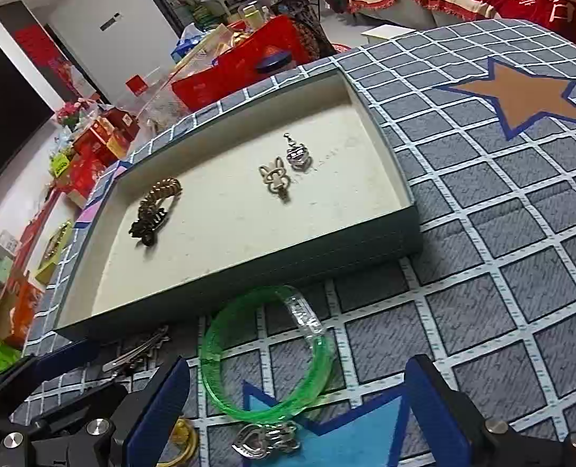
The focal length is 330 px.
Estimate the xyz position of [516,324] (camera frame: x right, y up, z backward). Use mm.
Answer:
(105, -39, -119)

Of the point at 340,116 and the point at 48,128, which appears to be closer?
the point at 340,116

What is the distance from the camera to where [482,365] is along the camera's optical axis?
116mm

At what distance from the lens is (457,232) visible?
16.4 cm

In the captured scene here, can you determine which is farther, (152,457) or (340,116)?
(340,116)

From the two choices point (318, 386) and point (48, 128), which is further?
point (48, 128)

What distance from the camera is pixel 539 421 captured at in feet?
0.29

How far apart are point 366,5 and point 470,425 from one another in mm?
2349

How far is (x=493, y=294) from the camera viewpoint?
0.439 feet

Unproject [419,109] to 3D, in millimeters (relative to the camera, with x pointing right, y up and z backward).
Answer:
(111, 109, -251)

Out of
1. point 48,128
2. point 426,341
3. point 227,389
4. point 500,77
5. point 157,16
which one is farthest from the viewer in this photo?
point 157,16

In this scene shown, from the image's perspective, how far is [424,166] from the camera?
0.21m

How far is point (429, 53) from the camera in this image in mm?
322

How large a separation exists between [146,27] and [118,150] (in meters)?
2.60

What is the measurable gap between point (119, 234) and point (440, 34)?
471 mm

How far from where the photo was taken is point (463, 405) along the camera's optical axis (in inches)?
2.86

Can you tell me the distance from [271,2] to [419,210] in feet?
4.12

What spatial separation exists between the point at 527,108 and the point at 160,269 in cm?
33.3

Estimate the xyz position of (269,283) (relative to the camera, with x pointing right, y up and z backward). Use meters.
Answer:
(-0.010, -0.028, -0.180)

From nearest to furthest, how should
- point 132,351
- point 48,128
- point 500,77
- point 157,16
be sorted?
point 132,351 < point 500,77 < point 48,128 < point 157,16

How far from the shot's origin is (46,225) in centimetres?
170.3

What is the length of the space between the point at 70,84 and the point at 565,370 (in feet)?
13.12

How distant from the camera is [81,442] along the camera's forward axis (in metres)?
0.06
